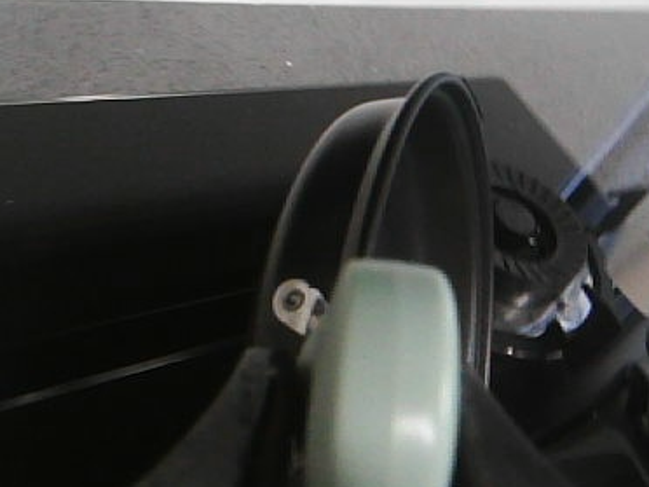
(1) What distance is pixel (x=381, y=325) from the camera at? (in millimeters)
Solution: 103
(2) Is the pan at (x=389, y=173) or pixel (x=196, y=402) the nearer one?
Solution: pan at (x=389, y=173)
(3) Say which is more distant from the camera: pixel (x=517, y=400) or pixel (x=628, y=241).
Solution: pixel (x=517, y=400)
(4) When you look at this photo, can you tell me which of the two, pixel (x=641, y=107) or pixel (x=117, y=234), is positioned farther away from the camera that took it?
Solution: pixel (x=641, y=107)
(5) Guess how far pixel (x=56, y=74) is from the lens. (in millimeters)
Solution: 544
(6) Find the distance between the pan at (x=389, y=173) and pixel (x=196, y=402). (in millimeters)
Solution: 263
(7) What's the distance between pixel (x=56, y=74) and pixel (x=641, y=107)? (in millimeters)
Solution: 555
